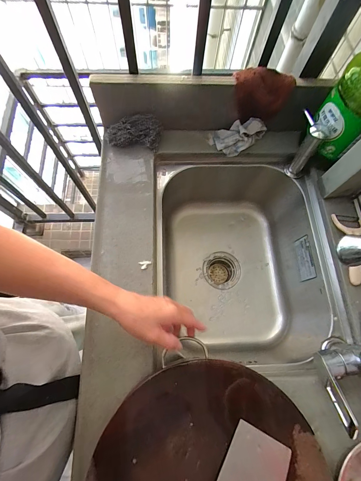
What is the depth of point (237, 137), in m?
0.507
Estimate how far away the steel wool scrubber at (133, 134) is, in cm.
50.6
